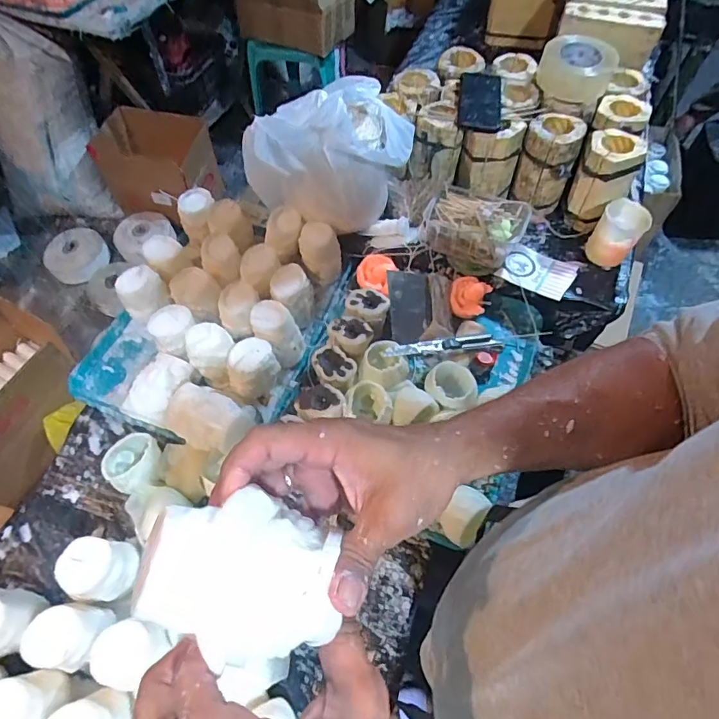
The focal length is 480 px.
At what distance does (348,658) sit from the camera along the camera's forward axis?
25.5 centimetres

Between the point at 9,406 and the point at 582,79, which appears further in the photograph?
the point at 9,406

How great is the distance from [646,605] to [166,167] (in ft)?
6.430

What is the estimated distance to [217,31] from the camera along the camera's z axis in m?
1.910

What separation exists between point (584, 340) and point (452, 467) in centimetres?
65.4

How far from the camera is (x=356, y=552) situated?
0.262 meters

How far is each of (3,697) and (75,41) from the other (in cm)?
188.7

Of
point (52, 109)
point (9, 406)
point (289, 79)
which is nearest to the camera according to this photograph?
point (9, 406)

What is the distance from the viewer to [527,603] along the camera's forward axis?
0.889 feet

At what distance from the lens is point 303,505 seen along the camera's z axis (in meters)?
0.316

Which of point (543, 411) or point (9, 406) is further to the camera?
point (9, 406)

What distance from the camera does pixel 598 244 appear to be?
0.810 m

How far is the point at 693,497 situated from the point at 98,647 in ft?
1.965

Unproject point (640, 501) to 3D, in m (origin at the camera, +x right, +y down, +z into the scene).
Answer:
(0.145, 0.073, 0.247)

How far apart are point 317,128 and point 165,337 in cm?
38.2

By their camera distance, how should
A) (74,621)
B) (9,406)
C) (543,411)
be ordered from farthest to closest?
1. (9,406)
2. (74,621)
3. (543,411)

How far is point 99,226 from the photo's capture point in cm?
188.0

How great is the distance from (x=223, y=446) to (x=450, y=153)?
2.020 feet

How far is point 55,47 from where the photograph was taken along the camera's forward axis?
5.238 ft

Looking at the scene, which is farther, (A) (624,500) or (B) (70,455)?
(B) (70,455)

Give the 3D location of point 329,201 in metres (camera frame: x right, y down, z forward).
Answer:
(-0.051, -0.267, 0.807)

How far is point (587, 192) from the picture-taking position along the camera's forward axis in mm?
841

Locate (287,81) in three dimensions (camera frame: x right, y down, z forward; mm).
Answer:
(-327, -1259, 2170)
